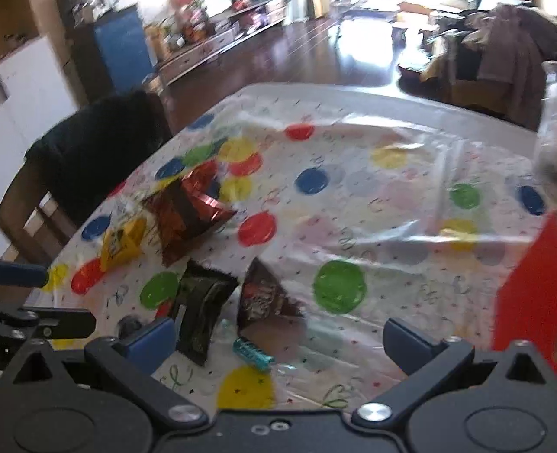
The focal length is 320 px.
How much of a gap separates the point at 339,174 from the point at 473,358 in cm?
31.2

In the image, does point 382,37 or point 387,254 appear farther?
point 382,37

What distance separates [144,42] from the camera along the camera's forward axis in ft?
6.262

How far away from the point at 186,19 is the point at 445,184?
306.1 cm

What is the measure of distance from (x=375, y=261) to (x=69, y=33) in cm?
243.9

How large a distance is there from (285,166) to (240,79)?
259.4 cm

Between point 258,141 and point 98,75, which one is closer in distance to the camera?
point 258,141

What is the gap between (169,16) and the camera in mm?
2420

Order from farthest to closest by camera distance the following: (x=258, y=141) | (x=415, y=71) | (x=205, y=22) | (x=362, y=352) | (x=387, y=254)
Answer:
(x=205, y=22) > (x=415, y=71) > (x=258, y=141) > (x=387, y=254) > (x=362, y=352)

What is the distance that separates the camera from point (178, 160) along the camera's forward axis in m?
0.431

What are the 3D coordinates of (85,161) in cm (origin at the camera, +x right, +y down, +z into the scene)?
(-38.4, -13.4, 55.5)

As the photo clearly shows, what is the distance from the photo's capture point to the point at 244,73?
272.8cm

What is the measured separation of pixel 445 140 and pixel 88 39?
217.9cm

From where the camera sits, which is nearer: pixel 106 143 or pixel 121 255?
pixel 121 255

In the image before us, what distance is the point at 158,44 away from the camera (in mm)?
2095

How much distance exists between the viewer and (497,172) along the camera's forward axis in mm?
347

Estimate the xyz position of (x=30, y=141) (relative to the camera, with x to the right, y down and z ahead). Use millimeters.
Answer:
(-1403, -507, 1386)

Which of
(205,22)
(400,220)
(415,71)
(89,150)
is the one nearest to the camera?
(400,220)

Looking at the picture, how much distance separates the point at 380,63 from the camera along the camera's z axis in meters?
2.678

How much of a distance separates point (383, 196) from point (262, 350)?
204 millimetres

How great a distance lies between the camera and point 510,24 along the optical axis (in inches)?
44.52

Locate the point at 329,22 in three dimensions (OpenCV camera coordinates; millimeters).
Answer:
(702, -2894, 3877)

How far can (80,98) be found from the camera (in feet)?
6.282
